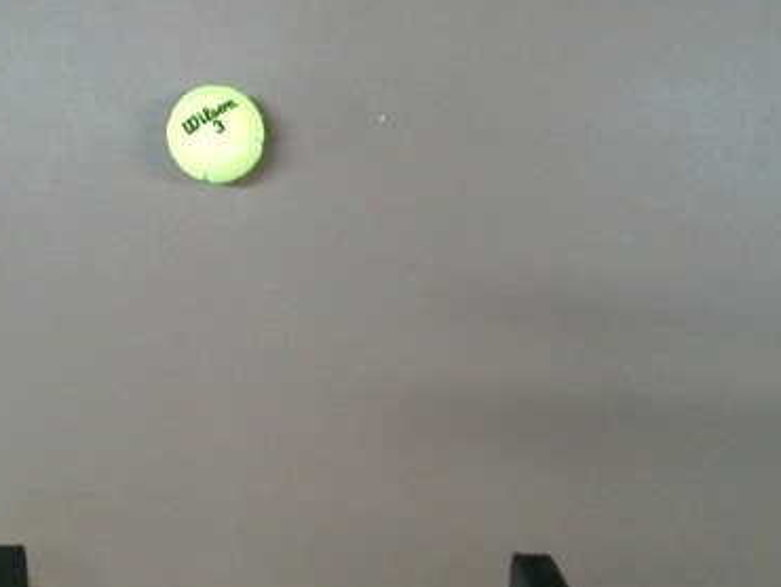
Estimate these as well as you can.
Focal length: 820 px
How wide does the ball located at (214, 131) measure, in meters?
0.066 meters.
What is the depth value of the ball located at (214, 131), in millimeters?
556 millimeters.
